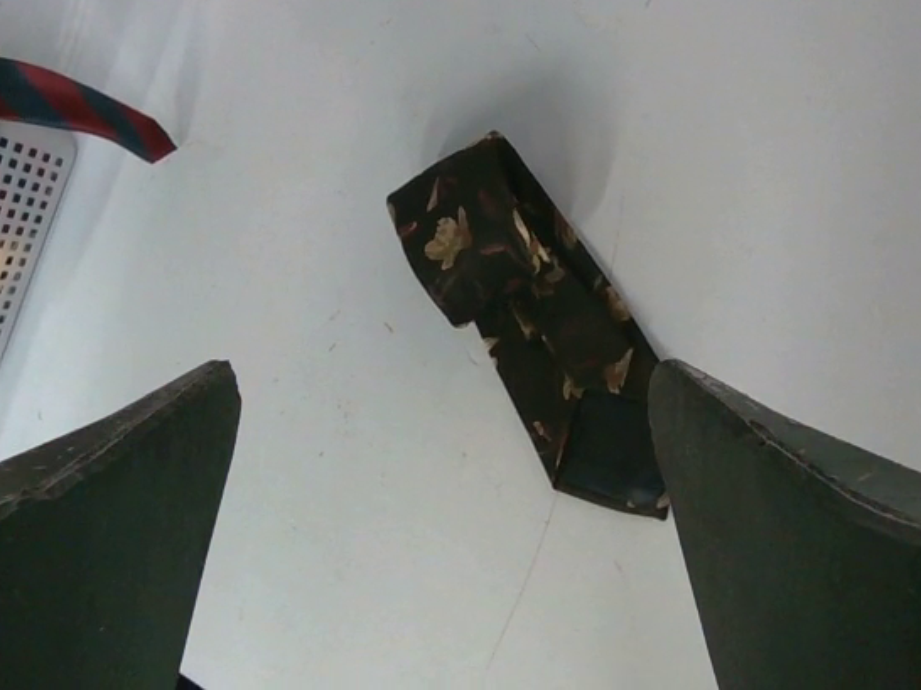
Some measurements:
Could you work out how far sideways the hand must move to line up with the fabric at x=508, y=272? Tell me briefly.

For the fabric at x=508, y=272: 31 millimeters to the right.

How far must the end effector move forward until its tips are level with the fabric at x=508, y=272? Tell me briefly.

Looks like 141 millimeters.

